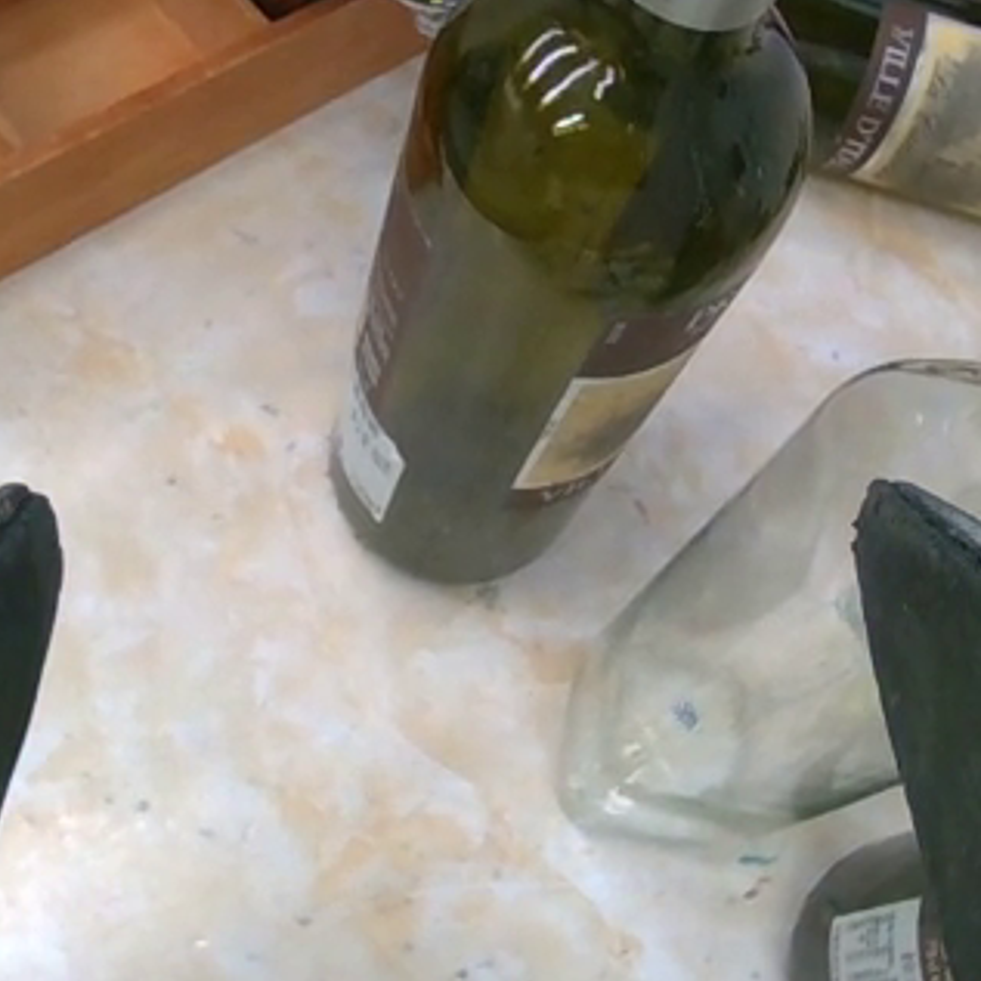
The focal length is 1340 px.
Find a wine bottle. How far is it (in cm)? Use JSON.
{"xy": [605, 153], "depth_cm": 22.5}
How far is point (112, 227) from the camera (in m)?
0.423
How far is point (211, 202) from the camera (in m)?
0.435
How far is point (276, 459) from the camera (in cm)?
39.8
